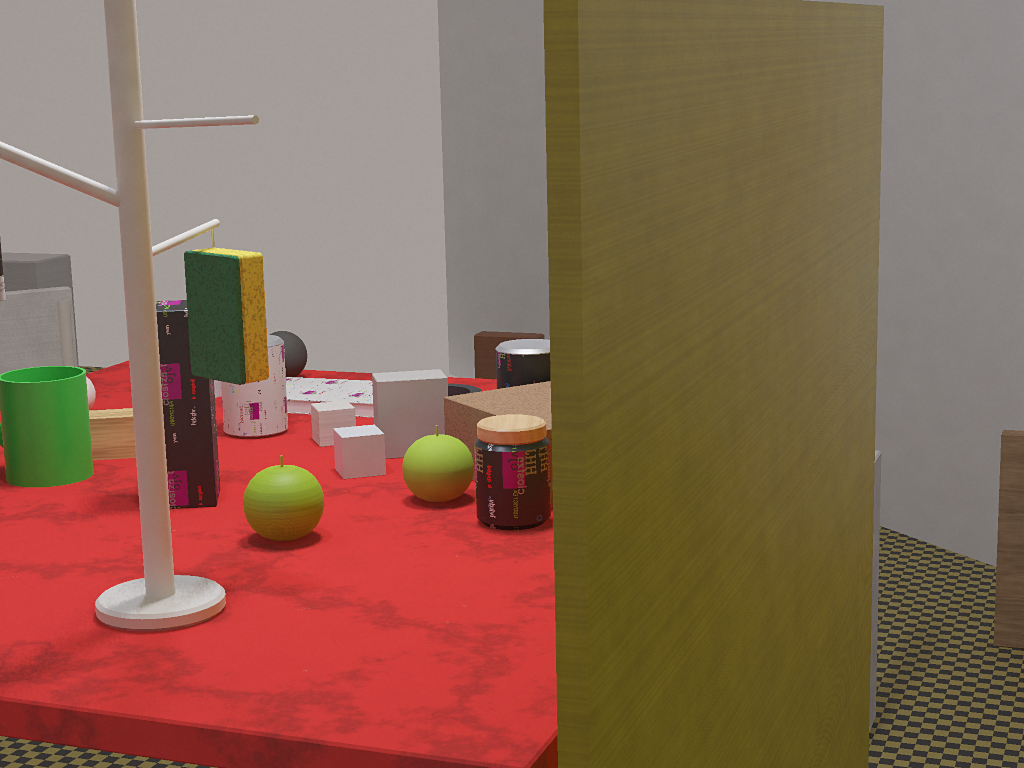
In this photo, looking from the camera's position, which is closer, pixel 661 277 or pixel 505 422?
pixel 661 277

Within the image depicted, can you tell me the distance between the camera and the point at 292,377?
7.144 ft

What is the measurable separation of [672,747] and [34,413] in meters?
0.826

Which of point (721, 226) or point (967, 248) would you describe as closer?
point (721, 226)

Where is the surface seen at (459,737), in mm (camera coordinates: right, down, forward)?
(-34, 228, 1083)

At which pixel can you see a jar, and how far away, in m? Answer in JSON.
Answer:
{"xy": [512, 472], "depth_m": 1.519}

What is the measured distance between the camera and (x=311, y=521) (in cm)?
150.3

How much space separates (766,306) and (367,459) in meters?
0.500

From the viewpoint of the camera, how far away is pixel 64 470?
1.732 metres

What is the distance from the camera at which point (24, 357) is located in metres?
3.786

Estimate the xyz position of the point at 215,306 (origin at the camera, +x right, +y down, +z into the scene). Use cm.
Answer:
(-24.4, -6.4, 137.9)

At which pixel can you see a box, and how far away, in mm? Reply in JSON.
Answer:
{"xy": [408, 407], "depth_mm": 1803}

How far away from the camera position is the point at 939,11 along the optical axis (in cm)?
431.9

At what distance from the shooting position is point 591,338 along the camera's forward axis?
3.178 feet

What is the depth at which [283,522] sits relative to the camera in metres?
1.489

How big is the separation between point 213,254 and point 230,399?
0.559 m

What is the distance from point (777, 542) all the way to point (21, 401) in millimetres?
775

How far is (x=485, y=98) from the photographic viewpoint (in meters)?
6.513

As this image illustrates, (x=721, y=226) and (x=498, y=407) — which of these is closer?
(x=721, y=226)
